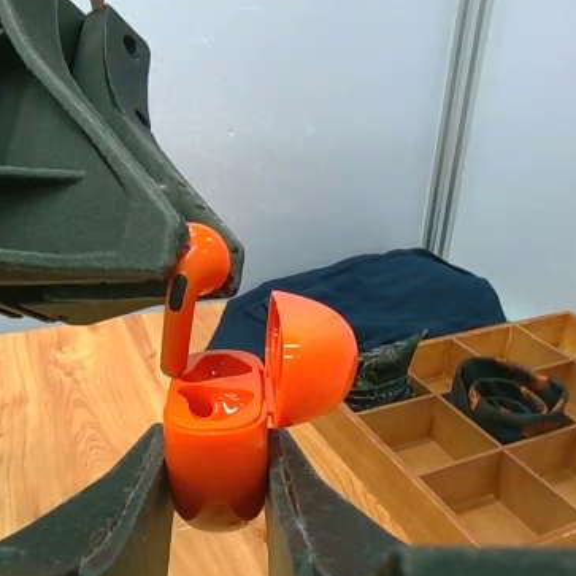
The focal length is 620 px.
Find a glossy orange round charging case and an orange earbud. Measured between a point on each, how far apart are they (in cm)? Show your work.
Glossy orange round charging case: at (229, 397), depth: about 12.4 cm
Orange earbud: at (200, 270), depth: about 12.6 cm
Gap across the image: about 2.6 cm
Depth gap = 12.6 - 12.4 = 0.2 cm
Distance = sqrt(gap across the image^2 + depth gap^2) = sqrt(2.6^2 + 0.2^2) = 2.6 cm
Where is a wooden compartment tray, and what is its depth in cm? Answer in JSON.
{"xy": [560, 467], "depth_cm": 51.5}
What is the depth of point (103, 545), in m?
0.080
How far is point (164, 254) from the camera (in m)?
0.122
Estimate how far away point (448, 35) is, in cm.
80.3
